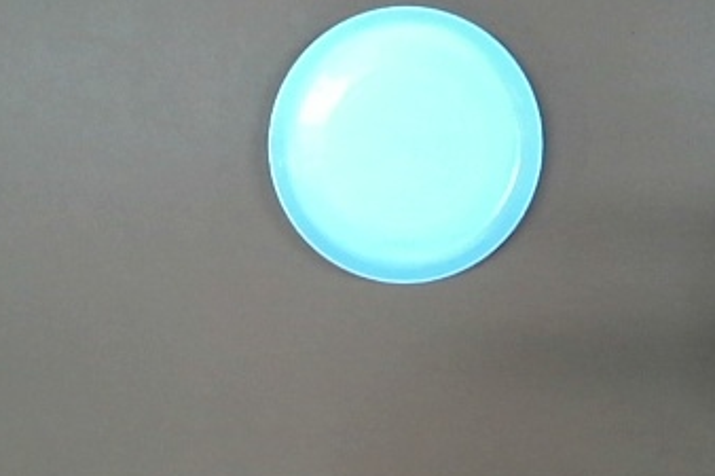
> Tell me if the blue plate is wider than 25 centimeters.
no
